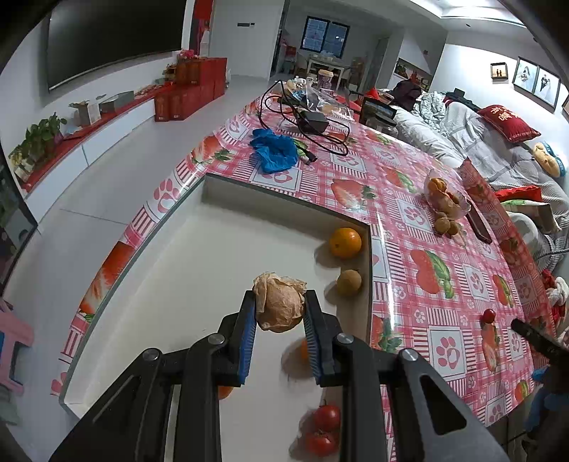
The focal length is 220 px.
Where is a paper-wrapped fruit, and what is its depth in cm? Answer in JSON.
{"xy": [279, 295], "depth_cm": 10.4}
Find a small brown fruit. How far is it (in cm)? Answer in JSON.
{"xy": [348, 283], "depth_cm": 19.7}
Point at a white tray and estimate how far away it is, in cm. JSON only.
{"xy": [230, 231], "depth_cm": 23.6}
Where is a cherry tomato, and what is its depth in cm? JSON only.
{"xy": [326, 416], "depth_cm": 11.9}
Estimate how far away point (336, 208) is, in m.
0.300
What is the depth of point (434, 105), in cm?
172.2
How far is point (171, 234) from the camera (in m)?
0.209
